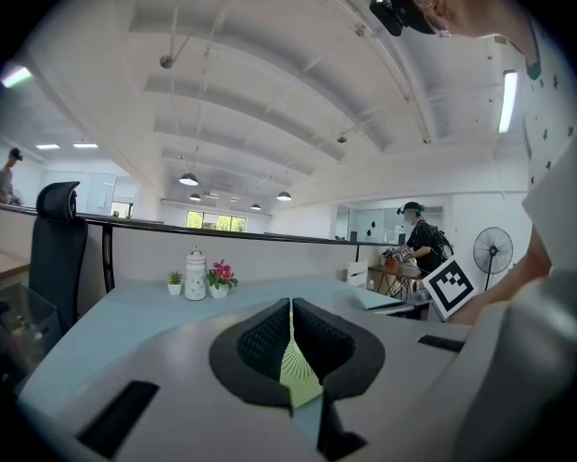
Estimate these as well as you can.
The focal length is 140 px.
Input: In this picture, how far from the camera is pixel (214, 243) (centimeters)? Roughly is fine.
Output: approximately 64 centimeters
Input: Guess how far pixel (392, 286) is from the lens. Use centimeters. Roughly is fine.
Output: approximately 152 centimeters
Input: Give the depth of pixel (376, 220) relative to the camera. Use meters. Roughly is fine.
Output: approximately 4.67 meters
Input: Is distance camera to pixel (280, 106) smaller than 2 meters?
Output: no
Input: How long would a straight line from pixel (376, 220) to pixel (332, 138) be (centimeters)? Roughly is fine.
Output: approximately 322 centimeters
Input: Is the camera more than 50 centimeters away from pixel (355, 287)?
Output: yes
